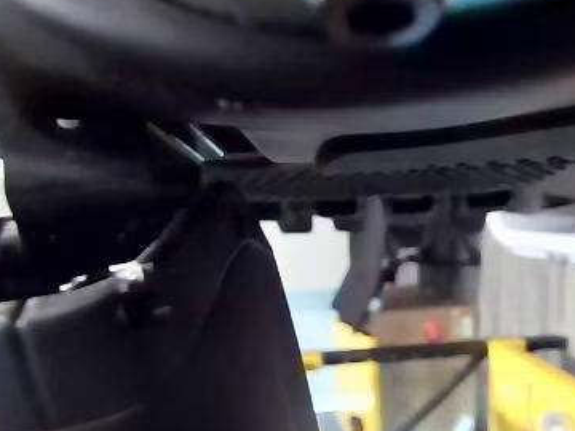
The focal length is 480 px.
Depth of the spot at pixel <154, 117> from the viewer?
Roughly 67 millimetres.

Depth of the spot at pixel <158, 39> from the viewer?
Roughly 58 millimetres.

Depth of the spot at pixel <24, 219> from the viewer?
Roughly 68 millimetres.

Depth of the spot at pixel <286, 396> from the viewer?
Roughly 66 millimetres.

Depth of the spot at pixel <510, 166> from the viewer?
Roughly 83 millimetres.

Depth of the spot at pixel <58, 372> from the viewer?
Roughly 46 millimetres.

